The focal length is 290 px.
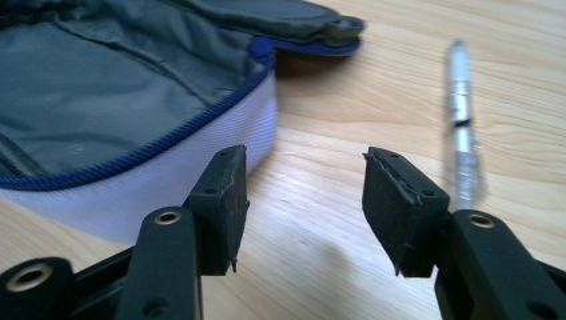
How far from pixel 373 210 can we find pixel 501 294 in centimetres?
4.4

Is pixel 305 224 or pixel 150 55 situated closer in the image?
pixel 305 224

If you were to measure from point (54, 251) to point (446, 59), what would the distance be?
25.5cm

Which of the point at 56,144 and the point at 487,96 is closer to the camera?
the point at 56,144

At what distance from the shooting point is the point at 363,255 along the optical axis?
0.123 m

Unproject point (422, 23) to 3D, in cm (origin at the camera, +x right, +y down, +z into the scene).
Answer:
(11.3, -11.1, 23.4)

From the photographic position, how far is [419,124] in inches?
6.61

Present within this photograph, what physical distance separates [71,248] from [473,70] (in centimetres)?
25.5

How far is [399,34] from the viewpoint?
223 mm

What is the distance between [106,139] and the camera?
0.142 m

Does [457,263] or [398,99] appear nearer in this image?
[457,263]

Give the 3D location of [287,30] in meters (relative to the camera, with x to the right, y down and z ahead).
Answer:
(0.003, -0.064, 0.143)

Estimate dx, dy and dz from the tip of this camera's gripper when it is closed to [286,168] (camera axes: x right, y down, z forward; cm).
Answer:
(-0.7, -0.2, 3.5)

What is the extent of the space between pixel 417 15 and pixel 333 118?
5.75 inches

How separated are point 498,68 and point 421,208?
0.634 feet

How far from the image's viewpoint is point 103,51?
0.187 metres

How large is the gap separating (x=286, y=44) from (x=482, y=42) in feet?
0.563

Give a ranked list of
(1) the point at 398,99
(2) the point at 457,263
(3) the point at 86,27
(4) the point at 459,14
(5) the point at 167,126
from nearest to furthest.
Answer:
(2) the point at 457,263 < (5) the point at 167,126 < (1) the point at 398,99 < (3) the point at 86,27 < (4) the point at 459,14

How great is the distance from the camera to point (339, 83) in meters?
0.187

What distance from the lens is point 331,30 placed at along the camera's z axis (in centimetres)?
15.1

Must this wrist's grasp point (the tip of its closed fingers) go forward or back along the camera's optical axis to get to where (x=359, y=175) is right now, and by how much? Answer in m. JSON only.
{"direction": "forward", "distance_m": 0.034}

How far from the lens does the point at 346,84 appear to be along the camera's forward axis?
0.613 feet

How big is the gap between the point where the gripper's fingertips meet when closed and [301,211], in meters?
0.028

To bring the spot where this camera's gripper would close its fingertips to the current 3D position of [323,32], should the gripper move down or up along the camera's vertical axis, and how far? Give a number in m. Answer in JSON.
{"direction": "up", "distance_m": 0.072}

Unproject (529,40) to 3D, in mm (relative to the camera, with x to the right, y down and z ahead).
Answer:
(191, -92, 224)

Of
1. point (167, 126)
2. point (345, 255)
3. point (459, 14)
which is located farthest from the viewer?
point (459, 14)

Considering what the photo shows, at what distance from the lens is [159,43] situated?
0.603ft
